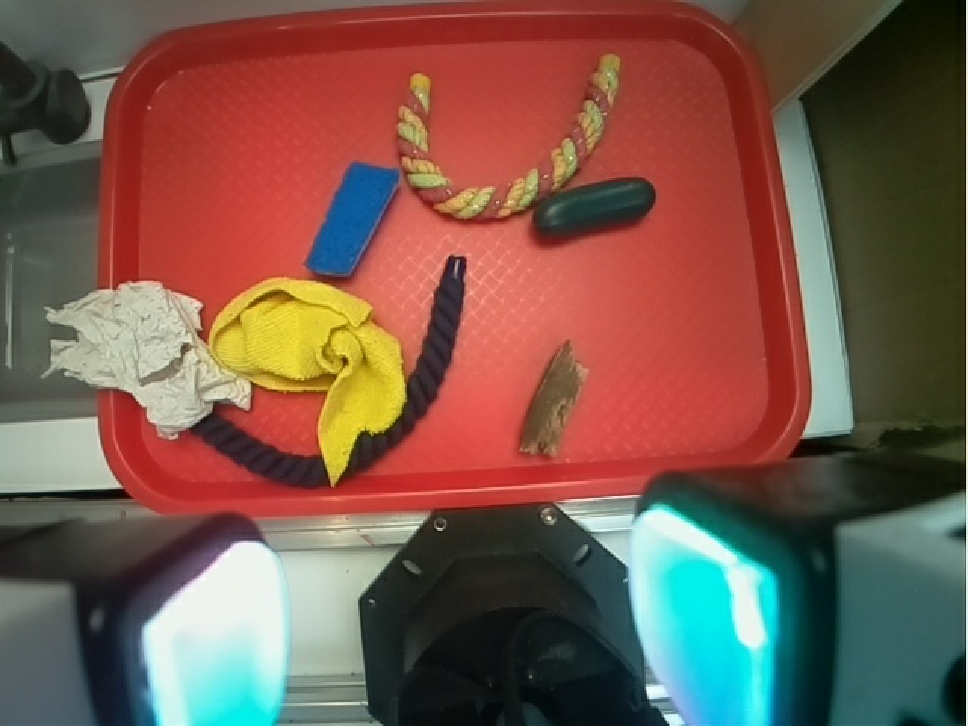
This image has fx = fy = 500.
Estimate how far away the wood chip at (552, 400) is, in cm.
26.8
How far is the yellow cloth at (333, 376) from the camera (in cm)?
27.2
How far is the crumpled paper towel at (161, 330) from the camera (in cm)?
28.2
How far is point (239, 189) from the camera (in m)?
0.299
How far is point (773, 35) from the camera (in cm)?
28.9
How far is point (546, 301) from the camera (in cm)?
29.8
